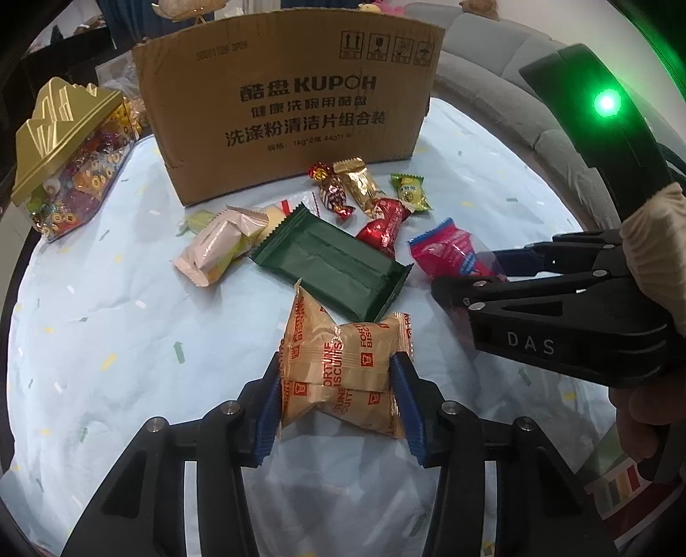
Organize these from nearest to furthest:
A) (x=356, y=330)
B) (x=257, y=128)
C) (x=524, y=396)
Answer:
(x=356, y=330) < (x=524, y=396) < (x=257, y=128)

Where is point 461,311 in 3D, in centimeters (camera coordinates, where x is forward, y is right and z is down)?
(14.0, 7.0, 1.2)

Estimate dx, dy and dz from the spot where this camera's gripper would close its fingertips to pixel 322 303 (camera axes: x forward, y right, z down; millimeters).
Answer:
(24, -10, -28)

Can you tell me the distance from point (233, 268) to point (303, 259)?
0.05 metres

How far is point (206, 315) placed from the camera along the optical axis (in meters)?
0.15

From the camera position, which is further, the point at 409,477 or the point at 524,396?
the point at 524,396

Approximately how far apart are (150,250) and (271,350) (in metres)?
0.14

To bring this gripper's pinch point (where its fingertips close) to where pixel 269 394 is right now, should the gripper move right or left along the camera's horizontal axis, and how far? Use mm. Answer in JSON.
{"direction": "left", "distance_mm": 23}

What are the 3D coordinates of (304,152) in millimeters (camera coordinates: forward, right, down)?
(197, -29, -116)

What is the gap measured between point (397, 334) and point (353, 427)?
0.05 m

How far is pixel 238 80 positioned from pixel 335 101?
0.07 m

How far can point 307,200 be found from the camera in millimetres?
198

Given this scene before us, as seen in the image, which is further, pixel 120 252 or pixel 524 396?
pixel 120 252

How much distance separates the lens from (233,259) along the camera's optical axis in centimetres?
17.0

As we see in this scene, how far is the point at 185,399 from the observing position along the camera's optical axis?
123mm

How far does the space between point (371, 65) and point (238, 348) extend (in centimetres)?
21.7

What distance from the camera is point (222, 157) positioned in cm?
16.9

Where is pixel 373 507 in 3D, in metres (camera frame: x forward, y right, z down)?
(0.101, 0.017, 0.111)

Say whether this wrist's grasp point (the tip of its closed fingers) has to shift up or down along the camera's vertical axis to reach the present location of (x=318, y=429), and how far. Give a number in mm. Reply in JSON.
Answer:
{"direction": "down", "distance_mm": 36}

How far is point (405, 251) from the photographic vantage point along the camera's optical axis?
0.18 m

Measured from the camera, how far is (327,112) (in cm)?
17.0

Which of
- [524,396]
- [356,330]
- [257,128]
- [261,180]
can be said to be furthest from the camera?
[261,180]

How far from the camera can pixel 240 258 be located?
0.17 metres

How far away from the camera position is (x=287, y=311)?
15.5 cm

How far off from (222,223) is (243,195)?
2.60 inches

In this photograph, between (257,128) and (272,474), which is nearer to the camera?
(272,474)

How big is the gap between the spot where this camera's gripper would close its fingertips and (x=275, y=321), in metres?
0.05
